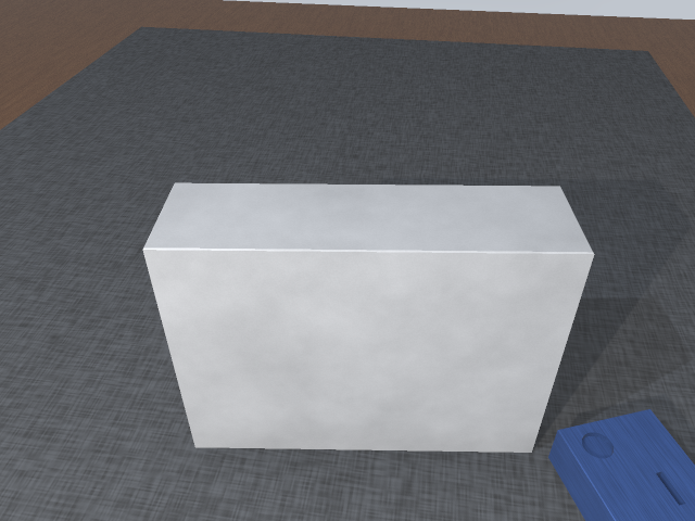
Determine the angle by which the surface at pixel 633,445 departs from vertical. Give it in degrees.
90 deg
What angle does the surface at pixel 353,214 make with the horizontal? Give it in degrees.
0 deg
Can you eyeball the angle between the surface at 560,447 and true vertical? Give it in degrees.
1 deg
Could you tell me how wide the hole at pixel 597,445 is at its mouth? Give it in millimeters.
20 mm
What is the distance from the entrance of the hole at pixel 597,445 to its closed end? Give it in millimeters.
4 mm
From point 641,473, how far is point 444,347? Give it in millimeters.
154 mm
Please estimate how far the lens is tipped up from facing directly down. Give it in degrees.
52 deg
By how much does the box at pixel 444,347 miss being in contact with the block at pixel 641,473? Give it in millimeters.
12 mm
